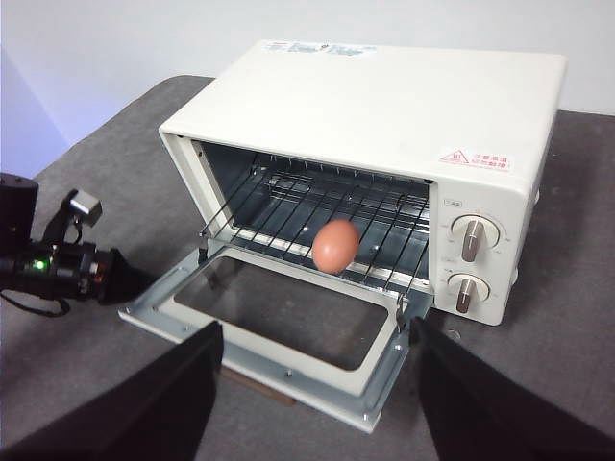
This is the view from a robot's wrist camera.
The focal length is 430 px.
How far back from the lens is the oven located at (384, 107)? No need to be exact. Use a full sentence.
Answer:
The distance between the lens and the oven located at (384, 107) is 40 cm.
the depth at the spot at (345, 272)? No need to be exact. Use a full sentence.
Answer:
In this image, the depth of the spot at (345, 272) is roughly 49 cm.
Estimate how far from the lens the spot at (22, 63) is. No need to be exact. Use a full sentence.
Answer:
Measured from the camera, the spot at (22, 63) is 128 cm away.
